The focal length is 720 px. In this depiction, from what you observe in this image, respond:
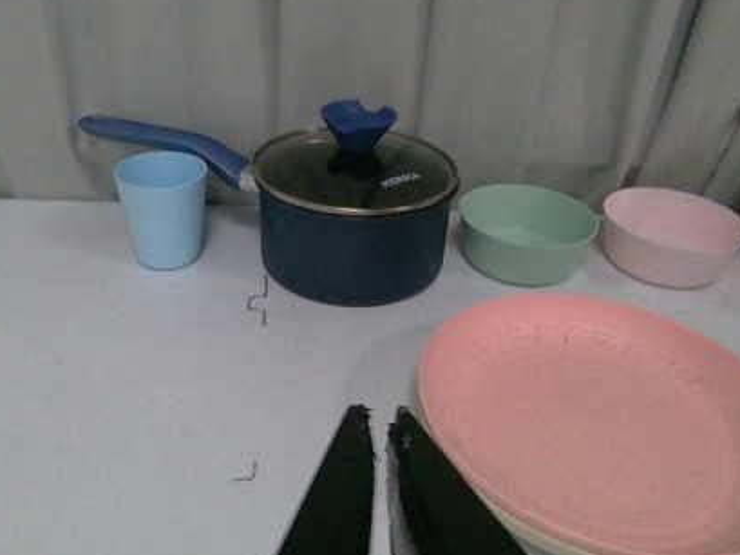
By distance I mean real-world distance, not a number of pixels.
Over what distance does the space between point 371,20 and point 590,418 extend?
1.163 ft

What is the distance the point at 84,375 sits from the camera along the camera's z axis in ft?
1.595

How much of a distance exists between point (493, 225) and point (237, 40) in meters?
0.290

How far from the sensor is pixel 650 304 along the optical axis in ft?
2.042

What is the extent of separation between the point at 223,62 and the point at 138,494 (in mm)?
372

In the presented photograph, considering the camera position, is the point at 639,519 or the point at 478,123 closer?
the point at 639,519

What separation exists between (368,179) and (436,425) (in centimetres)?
21.0

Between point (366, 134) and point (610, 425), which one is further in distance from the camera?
point (366, 134)

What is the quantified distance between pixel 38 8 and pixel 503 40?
38.6 cm

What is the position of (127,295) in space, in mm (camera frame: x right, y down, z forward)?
(-198, 15, 574)

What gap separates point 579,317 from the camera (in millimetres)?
545

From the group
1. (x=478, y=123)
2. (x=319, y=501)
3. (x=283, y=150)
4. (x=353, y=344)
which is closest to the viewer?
(x=319, y=501)

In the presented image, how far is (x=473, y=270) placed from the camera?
649 mm

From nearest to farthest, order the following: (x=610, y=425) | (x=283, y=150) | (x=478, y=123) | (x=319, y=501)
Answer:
(x=319, y=501) → (x=610, y=425) → (x=283, y=150) → (x=478, y=123)

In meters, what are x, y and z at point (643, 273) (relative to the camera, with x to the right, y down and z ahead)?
(0.234, -0.004, 0.648)

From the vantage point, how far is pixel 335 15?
0.591m

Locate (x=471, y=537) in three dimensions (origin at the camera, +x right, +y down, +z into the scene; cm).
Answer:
(1.0, 2.7, 7.6)

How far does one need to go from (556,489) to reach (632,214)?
361 millimetres

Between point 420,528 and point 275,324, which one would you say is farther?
point 275,324

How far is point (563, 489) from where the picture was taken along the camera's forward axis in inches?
16.77

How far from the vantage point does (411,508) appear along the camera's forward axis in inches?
3.27

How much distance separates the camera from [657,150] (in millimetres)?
705

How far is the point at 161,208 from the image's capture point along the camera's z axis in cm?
56.7
